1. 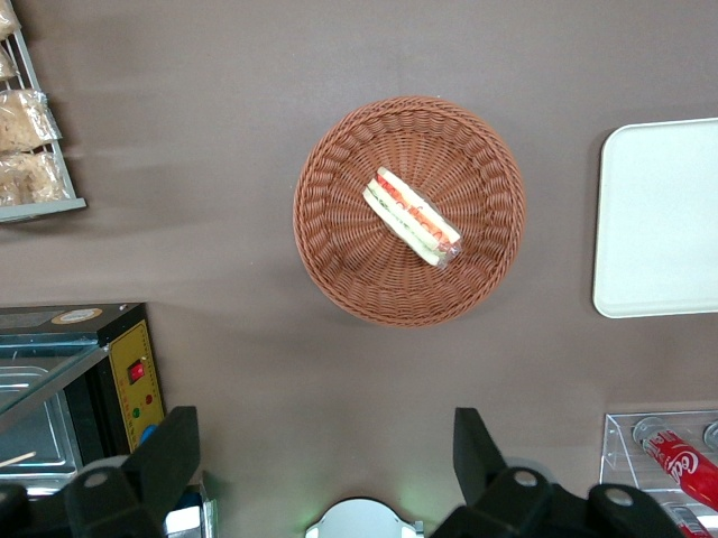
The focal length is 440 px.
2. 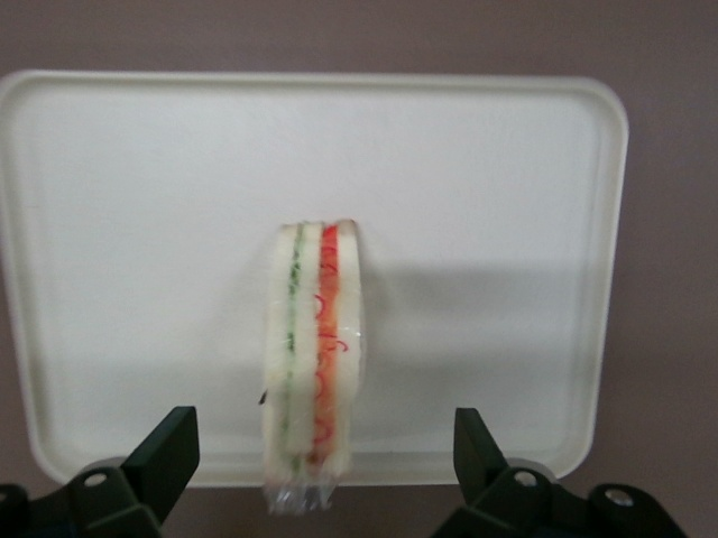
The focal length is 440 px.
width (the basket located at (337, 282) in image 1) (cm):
29.2
